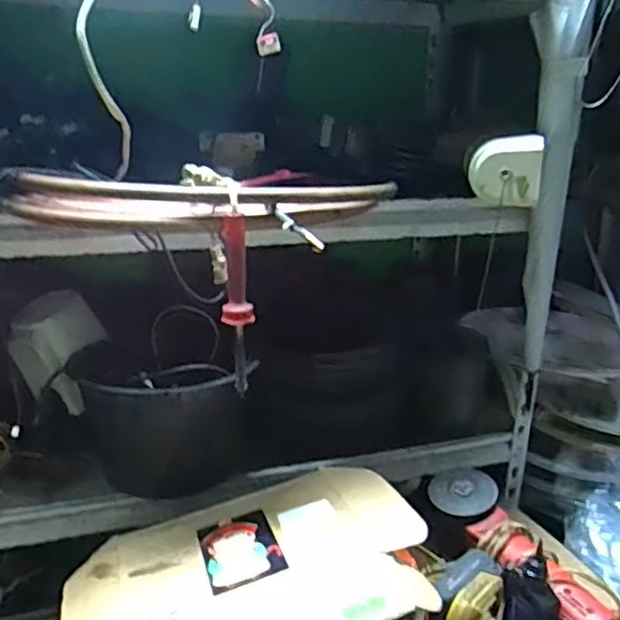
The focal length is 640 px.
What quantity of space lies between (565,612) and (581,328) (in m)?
0.60

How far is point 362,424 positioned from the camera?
948 millimetres

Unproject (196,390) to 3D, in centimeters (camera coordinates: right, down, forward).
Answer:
(-13.5, 9.6, 75.8)

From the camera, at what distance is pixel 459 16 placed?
3.785 feet

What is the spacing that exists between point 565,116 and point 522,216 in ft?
0.46

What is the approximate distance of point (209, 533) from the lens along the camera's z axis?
0.72 metres

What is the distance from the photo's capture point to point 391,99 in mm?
1222

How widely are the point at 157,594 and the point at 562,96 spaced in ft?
2.47

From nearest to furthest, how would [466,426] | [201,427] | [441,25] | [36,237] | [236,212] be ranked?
[236,212] → [36,237] → [201,427] → [466,426] → [441,25]

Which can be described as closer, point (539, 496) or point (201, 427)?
point (201, 427)

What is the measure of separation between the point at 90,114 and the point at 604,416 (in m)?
0.91

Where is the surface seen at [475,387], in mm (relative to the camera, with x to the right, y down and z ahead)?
(265, 124, 1017)

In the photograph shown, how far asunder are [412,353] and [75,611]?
0.58m

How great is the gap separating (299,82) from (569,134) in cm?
45.8

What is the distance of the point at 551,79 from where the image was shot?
79.5 cm

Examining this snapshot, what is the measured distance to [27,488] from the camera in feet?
2.76

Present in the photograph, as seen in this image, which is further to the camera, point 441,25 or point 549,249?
point 441,25

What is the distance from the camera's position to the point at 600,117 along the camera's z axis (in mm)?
1058

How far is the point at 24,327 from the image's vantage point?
904mm

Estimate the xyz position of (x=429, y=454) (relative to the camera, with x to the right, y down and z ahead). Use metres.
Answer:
(0.184, 0.221, 0.975)

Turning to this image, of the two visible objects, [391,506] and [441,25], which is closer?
[391,506]

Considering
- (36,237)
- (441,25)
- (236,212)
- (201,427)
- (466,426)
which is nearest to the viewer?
(236,212)

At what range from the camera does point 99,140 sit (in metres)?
0.86
